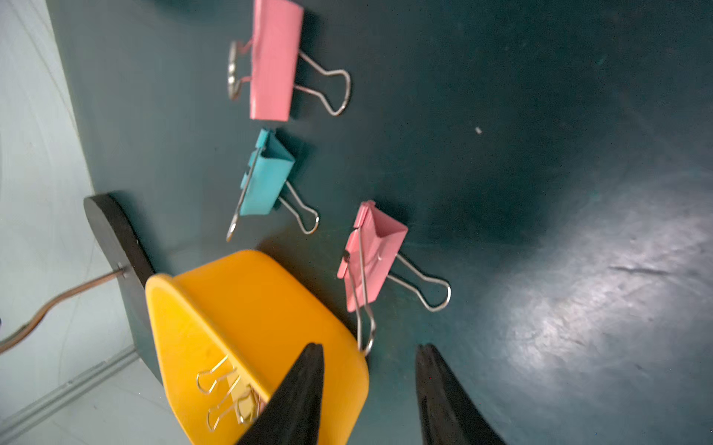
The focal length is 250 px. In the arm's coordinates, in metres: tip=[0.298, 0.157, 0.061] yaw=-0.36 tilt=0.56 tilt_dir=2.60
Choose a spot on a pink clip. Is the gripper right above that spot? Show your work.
Pink clip: pixel (370, 253)
Spot straight below the gripper: (364, 360)
Error right in the picture ≈ -0.018 m (measured in the arm's xy plane; from this camera angle, the point appears right of the landing spot)
Error up in the picture ≈ 0.022 m
Picture right, in the arm's axes = (cos(yaw), sin(yaw)) = (cos(-0.36), sin(-0.36)) = (0.936, -0.352)
Picture up, in the arm's axes = (-sin(yaw), cos(yaw)) = (0.352, 0.936)
Move = error right × picture right + error up × picture up = -0.018 × (0.936, -0.352) + 0.022 × (0.352, 0.936) = (-0.009, 0.027) m
Target = tip + move = (0.298, 0.157) + (-0.009, 0.027) = (0.289, 0.184) m
Distance to move = √((-0.009)² + 0.027²) = 0.028 m
Lined up (within 0.02 m)? 0.028 ≥ 0.02, so no
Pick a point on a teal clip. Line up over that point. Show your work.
Teal clip: pixel (266, 181)
Spot straight below the gripper: (364, 360)
Error right in the picture ≈ -0.092 m
Error up in the picture ≈ 0.046 m
Picture right, in the arm's axes = (cos(yaw), sin(yaw)) = (cos(-0.36), sin(-0.36)) = (0.936, -0.352)
Picture up, in the arm's axes = (-sin(yaw), cos(yaw)) = (0.352, 0.936)
Move = error right × picture right + error up × picture up = -0.092 × (0.936, -0.352) + 0.046 × (0.352, 0.936) = (-0.070, 0.075) m
Target = tip + move = (0.298, 0.157) + (-0.070, 0.075) = (0.228, 0.232) m
Distance to move = √((-0.070)² + 0.075²) = 0.103 m
Lined up before moving (within 0.02 m)? 0.103 ≥ 0.02, so no
